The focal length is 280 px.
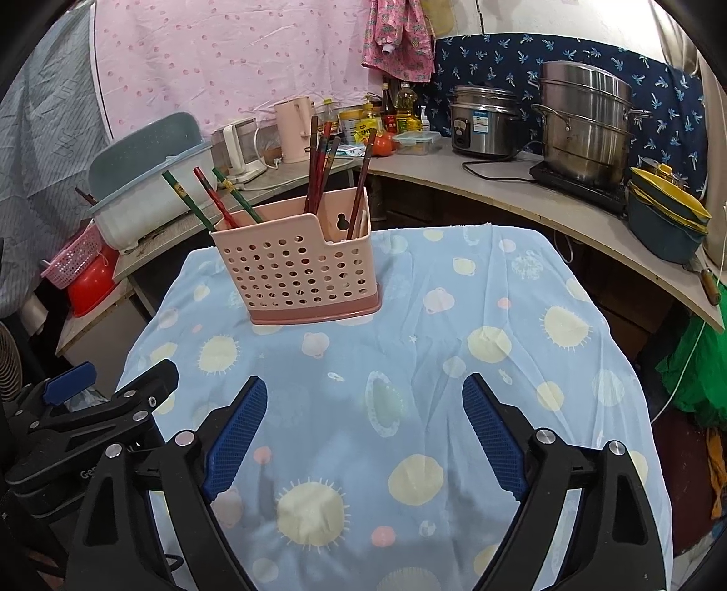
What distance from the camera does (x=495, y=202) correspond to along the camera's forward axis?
544 mm

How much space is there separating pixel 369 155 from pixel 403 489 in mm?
340

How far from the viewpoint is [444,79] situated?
36.60 inches

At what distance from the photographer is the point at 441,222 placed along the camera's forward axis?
84.7 centimetres

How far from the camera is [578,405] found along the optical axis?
0.210 meters

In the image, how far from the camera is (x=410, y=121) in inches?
38.25

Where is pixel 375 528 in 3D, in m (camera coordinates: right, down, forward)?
(0.008, 0.179, 0.175)

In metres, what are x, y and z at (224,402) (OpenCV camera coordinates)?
(-0.163, 0.112, 0.284)

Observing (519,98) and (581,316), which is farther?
(519,98)

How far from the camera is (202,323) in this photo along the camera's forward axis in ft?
1.281

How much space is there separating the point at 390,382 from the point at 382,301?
125mm

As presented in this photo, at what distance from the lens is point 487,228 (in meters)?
0.441

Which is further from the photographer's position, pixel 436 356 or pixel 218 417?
pixel 436 356

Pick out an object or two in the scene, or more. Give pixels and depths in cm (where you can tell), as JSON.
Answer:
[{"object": "steel steamer pot", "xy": [585, 122]}, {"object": "rice cooker", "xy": [483, 119], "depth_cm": 69.5}]

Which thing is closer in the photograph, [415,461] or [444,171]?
[415,461]

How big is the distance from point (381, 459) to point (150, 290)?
736mm

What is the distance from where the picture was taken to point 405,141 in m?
0.851

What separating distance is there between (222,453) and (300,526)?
0.185 m
